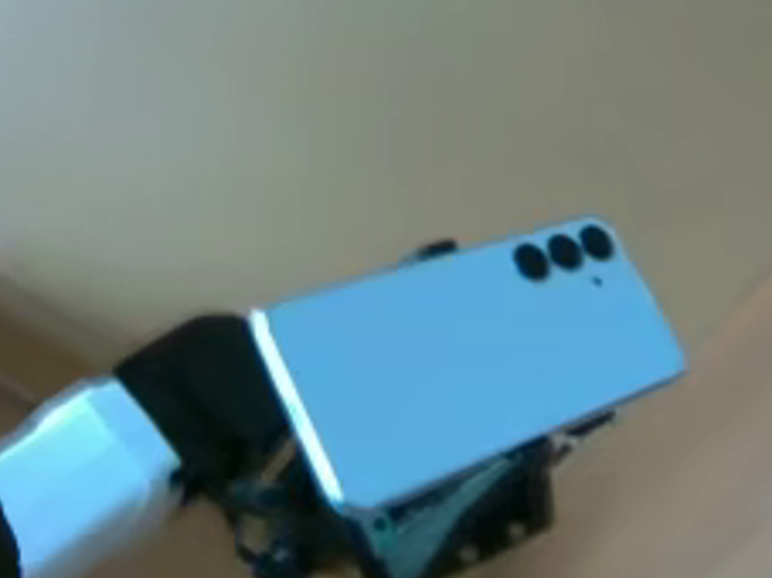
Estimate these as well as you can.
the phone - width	7cm
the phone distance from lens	36cm
